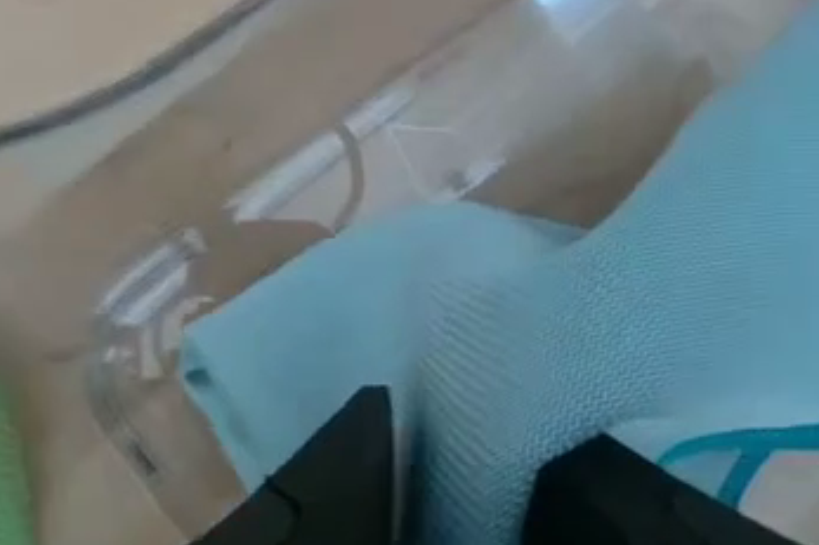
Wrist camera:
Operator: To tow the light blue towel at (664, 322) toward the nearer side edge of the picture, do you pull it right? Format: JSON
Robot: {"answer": "yes"}
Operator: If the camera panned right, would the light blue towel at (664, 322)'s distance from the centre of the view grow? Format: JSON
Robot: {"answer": "no"}
